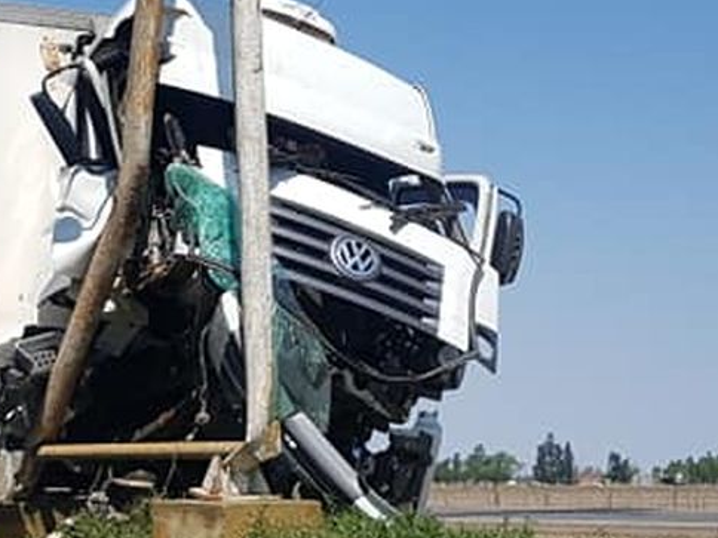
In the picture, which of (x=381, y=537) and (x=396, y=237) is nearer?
(x=381, y=537)

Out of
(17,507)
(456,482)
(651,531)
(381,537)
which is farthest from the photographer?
(456,482)

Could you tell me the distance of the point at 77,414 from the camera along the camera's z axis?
12.1 metres

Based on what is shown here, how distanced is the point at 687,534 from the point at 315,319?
14.5 feet

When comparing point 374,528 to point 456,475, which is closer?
point 374,528

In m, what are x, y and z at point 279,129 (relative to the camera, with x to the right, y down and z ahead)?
(-0.51, -0.89, 11.97)

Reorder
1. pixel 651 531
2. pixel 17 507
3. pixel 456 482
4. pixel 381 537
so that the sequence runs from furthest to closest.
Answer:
pixel 456 482 > pixel 651 531 > pixel 17 507 > pixel 381 537

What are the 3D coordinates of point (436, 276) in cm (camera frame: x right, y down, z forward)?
(49, 5, 1189)

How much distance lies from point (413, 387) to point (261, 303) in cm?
201

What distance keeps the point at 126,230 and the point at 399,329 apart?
212cm

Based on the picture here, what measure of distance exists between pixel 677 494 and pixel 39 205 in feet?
109

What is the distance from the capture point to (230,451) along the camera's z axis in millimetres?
10249

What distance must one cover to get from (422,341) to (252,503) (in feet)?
8.30

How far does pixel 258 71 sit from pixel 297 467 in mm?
2241

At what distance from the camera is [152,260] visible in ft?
37.2

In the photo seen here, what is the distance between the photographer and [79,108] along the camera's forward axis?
12.3 m

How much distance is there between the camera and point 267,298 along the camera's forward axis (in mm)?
10391

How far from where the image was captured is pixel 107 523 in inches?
431

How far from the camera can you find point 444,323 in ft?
38.9

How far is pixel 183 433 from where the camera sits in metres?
12.0

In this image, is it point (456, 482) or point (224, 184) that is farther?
point (456, 482)

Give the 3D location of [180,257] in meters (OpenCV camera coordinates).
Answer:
(-1.06, -0.07, 11.12)

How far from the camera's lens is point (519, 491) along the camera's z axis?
45.8 m
